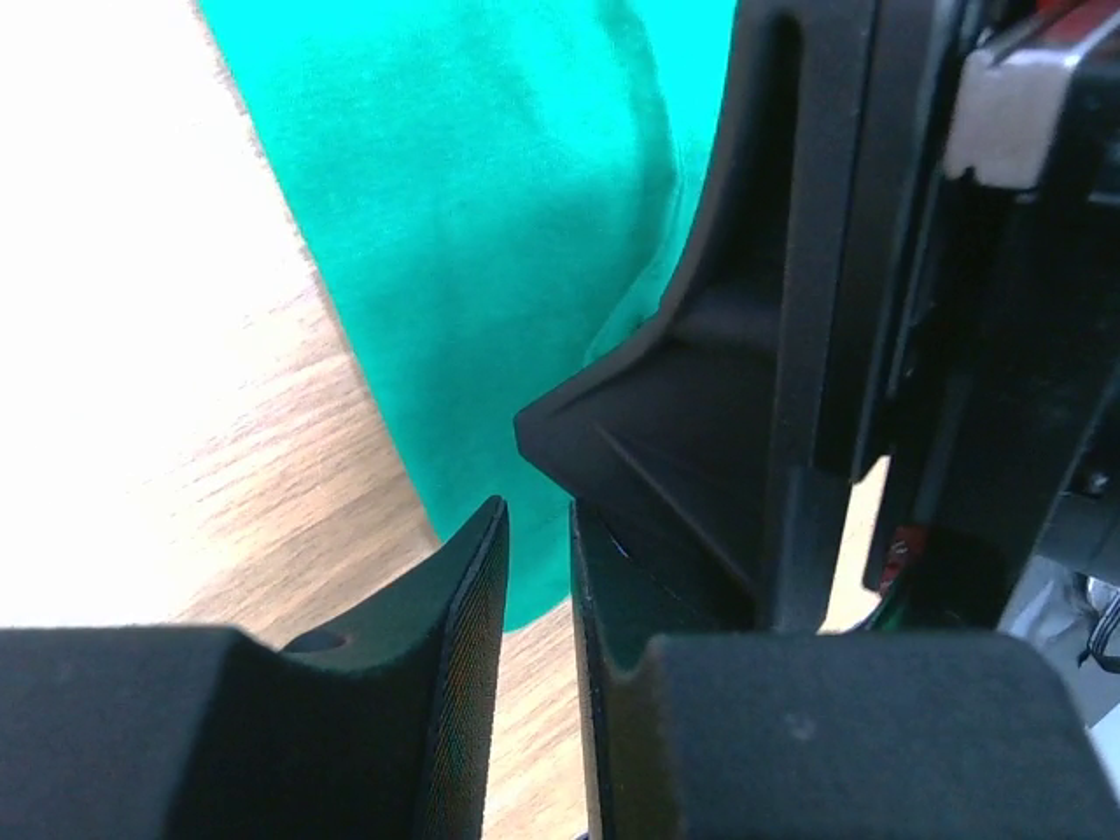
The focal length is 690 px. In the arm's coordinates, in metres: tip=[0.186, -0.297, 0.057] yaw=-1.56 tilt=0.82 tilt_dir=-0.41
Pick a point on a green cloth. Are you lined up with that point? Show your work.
Green cloth: at (487, 165)
Going straight down, the gripper lands at: (483, 479)
Offset right in the picture ≈ 0.003 m
Offset up in the picture ≈ 0.081 m
Picture right, in the arm's axes = (cos(yaw), sin(yaw)) = (cos(-1.56), sin(-1.56)) = (0.011, -1.000)
Picture up, in the arm's axes = (-sin(yaw), cos(yaw)) = (1.000, 0.011)
Move = offset right × picture right + offset up × picture up = 0.003 × (0.011, -1.000) + 0.081 × (1.000, 0.011) = (0.081, -0.002) m
Target = tip + move = (0.186, -0.297) + (0.081, -0.002) = (0.267, -0.299) m
Distance to move = √(0.081² + (-0.002)²) = 0.081 m
Lined up (within 0.02 m)? 0.081 ≥ 0.02, so no
